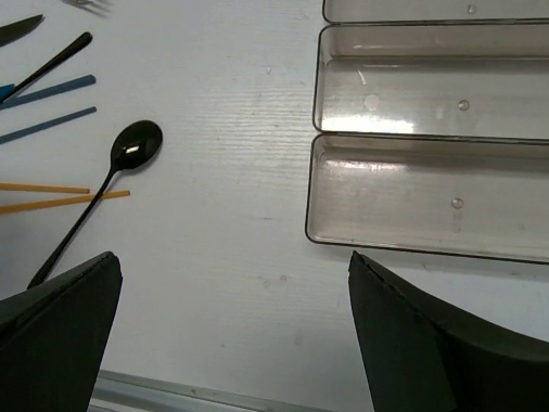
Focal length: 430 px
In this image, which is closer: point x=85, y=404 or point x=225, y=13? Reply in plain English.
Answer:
Point x=85, y=404, it seems.
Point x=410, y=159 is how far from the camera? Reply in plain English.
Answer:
35.0cm or so.
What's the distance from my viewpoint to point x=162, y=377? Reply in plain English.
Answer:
37.8cm, roughly.
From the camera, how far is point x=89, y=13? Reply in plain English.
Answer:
I'd estimate 40.6cm.
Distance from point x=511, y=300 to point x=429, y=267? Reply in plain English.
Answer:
I'd say 6.5cm.
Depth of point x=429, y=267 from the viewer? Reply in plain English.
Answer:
34.5cm, roughly.
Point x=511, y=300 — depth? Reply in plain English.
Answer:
About 33.4cm from the camera.
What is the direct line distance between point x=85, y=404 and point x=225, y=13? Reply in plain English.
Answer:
Looks like 35.4cm.
